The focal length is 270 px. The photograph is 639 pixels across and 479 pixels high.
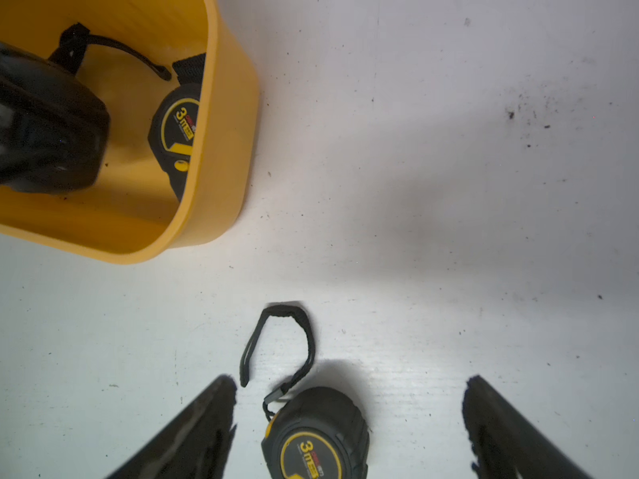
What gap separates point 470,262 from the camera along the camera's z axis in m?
0.162

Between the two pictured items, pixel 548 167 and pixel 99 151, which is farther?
pixel 99 151

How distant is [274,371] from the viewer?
204mm

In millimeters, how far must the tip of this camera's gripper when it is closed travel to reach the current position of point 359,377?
98

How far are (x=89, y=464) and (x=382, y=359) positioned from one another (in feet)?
0.921

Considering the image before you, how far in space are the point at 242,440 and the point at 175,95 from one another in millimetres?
236

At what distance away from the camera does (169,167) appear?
0.620 ft

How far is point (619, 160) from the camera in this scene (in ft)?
0.451

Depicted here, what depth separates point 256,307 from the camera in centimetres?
20.8

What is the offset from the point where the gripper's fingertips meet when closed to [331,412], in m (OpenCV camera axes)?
(-0.002, 0.045, 0.063)

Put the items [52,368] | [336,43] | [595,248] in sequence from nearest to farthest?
[595,248]
[336,43]
[52,368]

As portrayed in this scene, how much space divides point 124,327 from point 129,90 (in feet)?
0.623

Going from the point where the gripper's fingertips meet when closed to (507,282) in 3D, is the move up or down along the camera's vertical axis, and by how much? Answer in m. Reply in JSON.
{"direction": "up", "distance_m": 0.025}

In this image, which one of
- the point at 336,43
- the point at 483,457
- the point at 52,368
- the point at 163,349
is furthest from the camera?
the point at 52,368

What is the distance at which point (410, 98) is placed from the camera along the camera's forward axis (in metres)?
0.174

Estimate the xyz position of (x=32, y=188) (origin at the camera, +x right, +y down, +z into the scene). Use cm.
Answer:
(-17.4, -2.9, 18.1)

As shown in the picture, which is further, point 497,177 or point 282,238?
point 282,238

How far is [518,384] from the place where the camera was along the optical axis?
153 mm

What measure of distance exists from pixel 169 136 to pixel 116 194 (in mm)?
100

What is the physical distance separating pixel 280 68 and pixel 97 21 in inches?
6.09

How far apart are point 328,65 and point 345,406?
8.44 inches

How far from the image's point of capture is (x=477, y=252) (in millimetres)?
161

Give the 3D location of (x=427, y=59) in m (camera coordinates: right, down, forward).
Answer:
(0.072, -0.111, 0.171)

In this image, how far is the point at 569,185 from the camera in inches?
5.72

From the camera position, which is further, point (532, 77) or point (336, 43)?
point (336, 43)

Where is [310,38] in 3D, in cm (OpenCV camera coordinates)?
(-0.6, -13.6, 19.6)

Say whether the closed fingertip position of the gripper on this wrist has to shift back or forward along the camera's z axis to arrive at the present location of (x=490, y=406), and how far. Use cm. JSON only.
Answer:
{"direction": "back", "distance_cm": 2.1}
